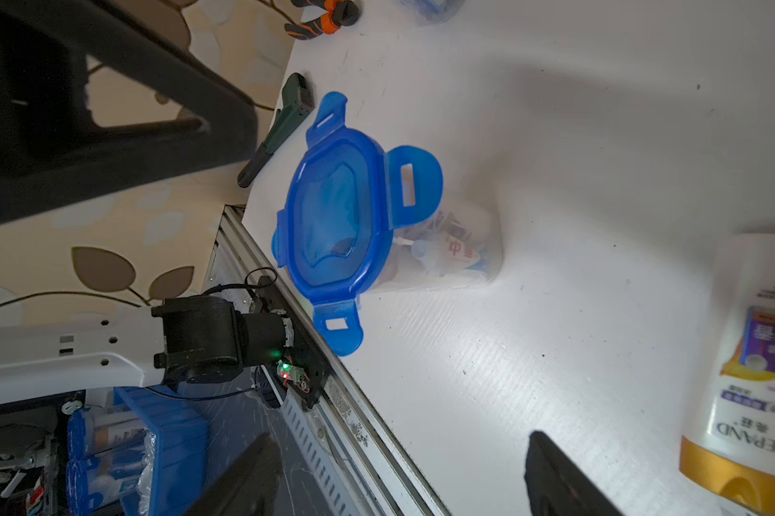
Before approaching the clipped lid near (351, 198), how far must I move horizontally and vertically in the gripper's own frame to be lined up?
0.9 inches left / 1.8 inches up

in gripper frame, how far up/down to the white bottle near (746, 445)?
1.8 inches down

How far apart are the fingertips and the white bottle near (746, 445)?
6.7 inches

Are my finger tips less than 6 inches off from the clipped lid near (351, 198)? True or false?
true

